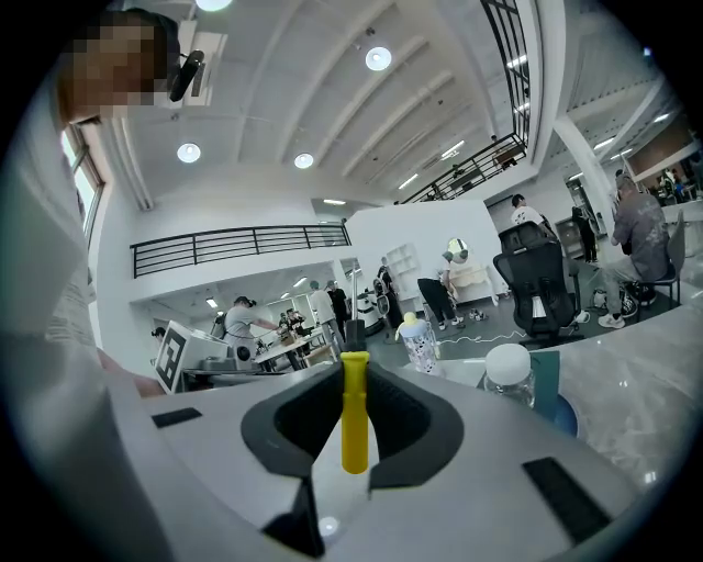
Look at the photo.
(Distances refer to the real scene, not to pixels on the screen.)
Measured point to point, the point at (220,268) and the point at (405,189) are 731 centimetres apart.
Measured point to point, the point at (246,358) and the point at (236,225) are 463 centimetres apart.
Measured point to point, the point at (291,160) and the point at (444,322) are 629 centimetres apart.
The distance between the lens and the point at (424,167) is 555 centimetres.
